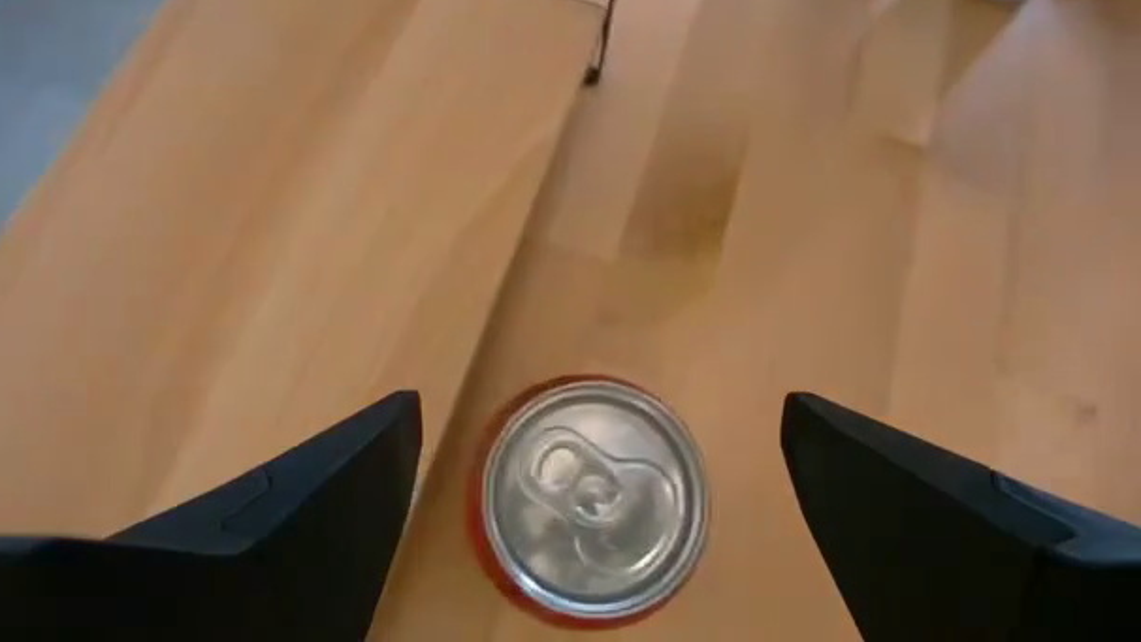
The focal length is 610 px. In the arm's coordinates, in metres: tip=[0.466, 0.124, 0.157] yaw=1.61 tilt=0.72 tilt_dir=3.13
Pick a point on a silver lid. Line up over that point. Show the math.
Silver lid: at (595, 488)
Spot straight below the gripper: (556, 488)
Error right in the image ≈ 0.017 m
Error up in the image ≈ -0.001 m
Image right, in the arm's axes = (cos(yaw), sin(yaw)) = (cos(1.61), sin(1.61)) = (-0.039, 0.999)
Image up, in the arm's axes = (-sin(yaw), cos(yaw)) = (-0.999, -0.039)
Move = error right × image right + error up × image up = 0.017 × (-0.039, 0.999) + (-0.001) × (-0.999, -0.039) = (0.000, 0.017) m
New position = tip + move = (0.466, 0.124) + (0.000, 0.017) = (0.466, 0.141) m
Length of the move = √(0.000² + 0.017²) = 0.017 m
Already lined up (within 0.02 m)? 0.017 < 0.02, so yes
